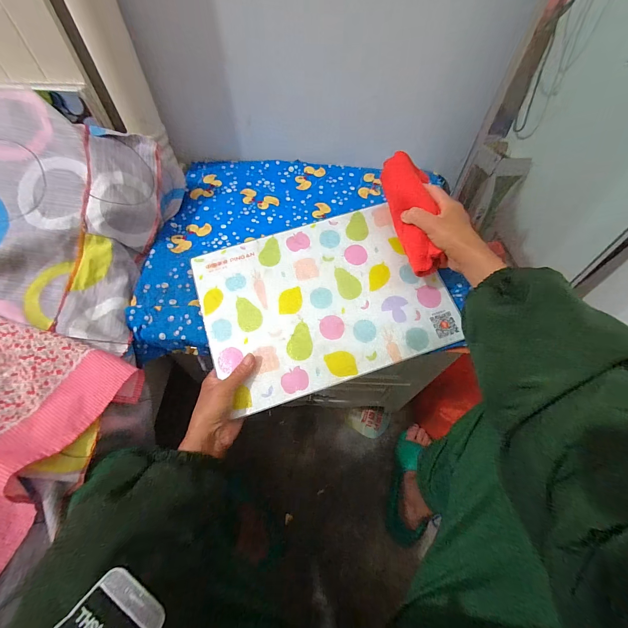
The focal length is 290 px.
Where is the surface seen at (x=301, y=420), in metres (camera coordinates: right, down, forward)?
(-0.034, 0.295, 0.814)

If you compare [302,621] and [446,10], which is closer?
[446,10]

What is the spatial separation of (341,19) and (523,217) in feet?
3.21

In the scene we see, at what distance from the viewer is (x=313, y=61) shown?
19.45 inches

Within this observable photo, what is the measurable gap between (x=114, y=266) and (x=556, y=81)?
4.560ft

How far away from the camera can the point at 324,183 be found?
1.904ft

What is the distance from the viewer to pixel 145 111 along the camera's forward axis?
499 mm

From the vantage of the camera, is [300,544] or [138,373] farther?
[300,544]

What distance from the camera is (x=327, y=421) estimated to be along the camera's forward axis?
2.685 feet

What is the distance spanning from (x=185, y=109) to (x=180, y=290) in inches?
13.83

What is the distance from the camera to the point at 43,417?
332 mm

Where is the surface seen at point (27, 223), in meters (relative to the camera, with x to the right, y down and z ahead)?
(-0.396, -0.125, 0.405)

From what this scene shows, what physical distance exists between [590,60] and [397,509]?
4.440ft

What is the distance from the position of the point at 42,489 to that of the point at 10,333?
0.612 ft

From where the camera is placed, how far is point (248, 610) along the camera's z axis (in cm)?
60.1

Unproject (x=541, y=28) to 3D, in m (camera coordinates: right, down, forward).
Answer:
(0.748, -0.939, 0.965)

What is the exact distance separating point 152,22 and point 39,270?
1.297 ft

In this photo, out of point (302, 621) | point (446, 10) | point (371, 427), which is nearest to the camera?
point (446, 10)

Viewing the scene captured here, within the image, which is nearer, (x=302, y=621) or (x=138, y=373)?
(x=138, y=373)

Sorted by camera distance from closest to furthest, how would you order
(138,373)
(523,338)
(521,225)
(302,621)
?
(523,338)
(138,373)
(302,621)
(521,225)

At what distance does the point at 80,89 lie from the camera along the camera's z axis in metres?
0.46

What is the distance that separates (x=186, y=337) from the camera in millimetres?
411

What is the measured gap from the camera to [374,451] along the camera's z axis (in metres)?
0.78
